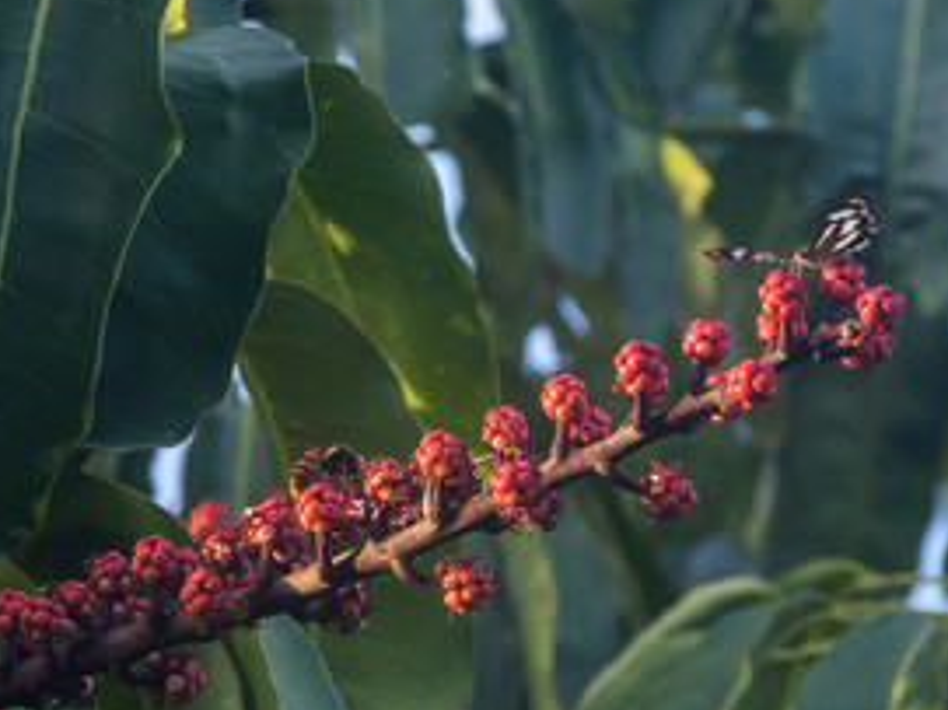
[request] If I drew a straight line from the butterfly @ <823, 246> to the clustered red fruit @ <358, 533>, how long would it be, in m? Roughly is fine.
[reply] 0.2 meters
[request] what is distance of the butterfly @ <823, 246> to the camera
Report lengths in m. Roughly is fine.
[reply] 1.6 meters
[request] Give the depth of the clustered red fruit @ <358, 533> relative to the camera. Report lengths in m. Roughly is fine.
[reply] 1.6 meters
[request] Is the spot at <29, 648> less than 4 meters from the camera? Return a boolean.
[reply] true
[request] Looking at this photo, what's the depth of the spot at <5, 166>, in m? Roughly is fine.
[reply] 1.7 meters
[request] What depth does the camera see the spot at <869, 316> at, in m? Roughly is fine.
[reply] 1.5 meters
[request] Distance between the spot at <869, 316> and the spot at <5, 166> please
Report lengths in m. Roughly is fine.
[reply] 0.4 meters
